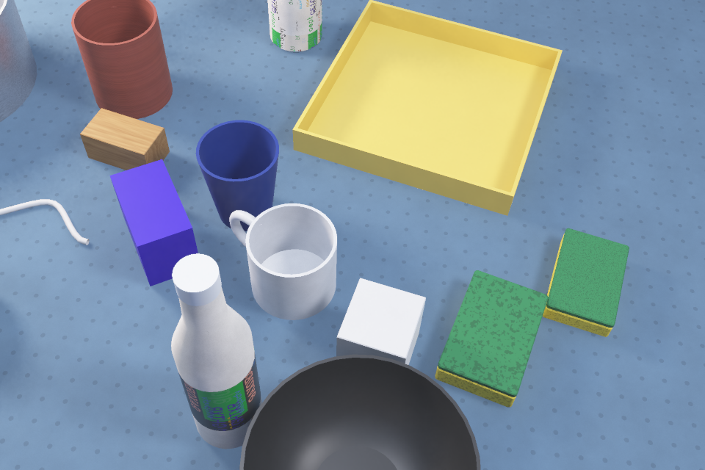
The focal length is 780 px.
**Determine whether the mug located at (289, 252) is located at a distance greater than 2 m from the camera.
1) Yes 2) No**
2)

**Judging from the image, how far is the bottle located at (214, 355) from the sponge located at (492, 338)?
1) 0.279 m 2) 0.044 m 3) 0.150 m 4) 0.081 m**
1)

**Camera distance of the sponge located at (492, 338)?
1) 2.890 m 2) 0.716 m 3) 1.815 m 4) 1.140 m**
2)

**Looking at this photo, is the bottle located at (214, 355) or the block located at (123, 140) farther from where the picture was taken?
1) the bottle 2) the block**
2)

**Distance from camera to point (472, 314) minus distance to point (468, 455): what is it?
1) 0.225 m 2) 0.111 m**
2)

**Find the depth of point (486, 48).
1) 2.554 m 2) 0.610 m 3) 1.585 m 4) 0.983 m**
4)

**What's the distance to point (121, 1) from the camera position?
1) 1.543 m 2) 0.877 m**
2)

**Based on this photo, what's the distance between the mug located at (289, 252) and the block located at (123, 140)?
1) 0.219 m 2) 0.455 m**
1)

